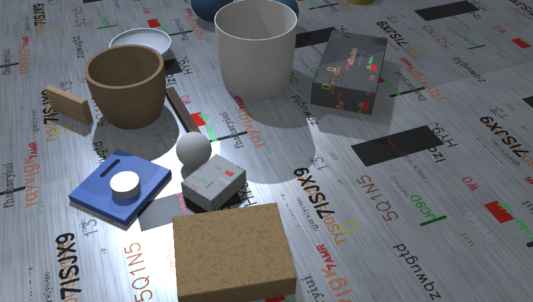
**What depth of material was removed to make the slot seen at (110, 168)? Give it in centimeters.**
0.4 cm

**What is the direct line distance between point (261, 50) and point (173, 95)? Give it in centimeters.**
13.2 cm

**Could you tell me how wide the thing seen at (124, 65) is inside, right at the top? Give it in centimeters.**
8.3 cm

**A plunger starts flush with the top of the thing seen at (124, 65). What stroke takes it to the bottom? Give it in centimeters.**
6.4 cm

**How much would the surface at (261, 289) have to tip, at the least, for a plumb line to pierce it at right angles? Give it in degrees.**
90 degrees

